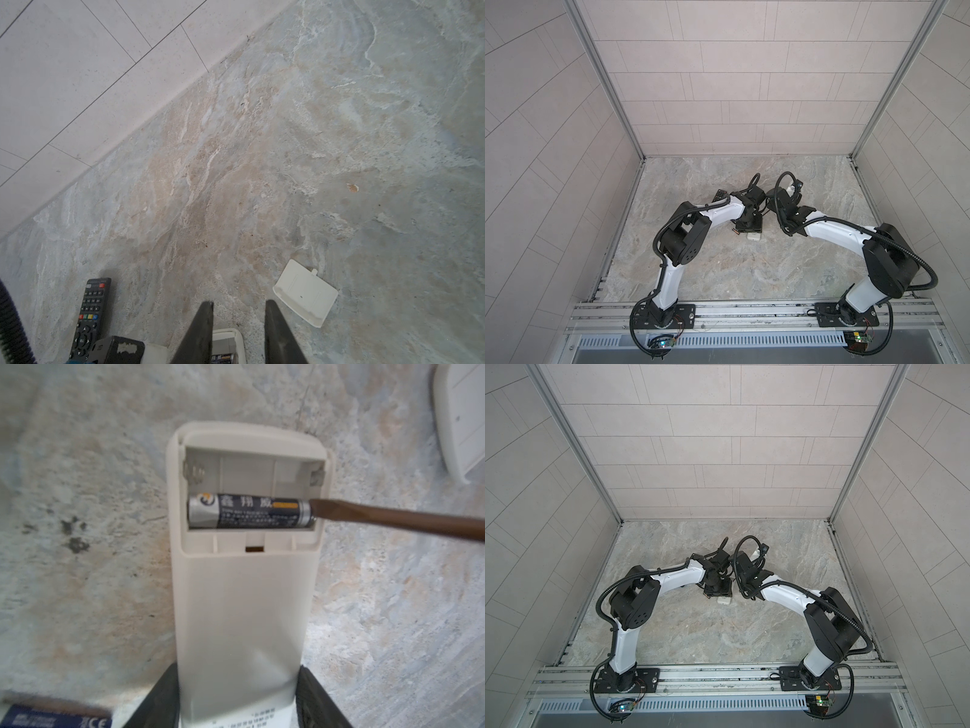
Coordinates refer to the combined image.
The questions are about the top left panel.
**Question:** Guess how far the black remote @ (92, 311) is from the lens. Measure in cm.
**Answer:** Maybe 25.9 centimetres.

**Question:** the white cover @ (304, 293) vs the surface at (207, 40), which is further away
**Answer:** The surface at (207, 40).

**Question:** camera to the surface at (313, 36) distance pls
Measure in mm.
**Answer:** I'd estimate 317 millimetres.

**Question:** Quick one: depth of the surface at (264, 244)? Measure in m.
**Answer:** Approximately 0.223 metres.

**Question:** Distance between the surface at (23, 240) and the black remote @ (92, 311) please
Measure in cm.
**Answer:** That's roughly 34.0 centimetres.

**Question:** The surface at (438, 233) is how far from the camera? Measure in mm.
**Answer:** I'd say 173 millimetres.

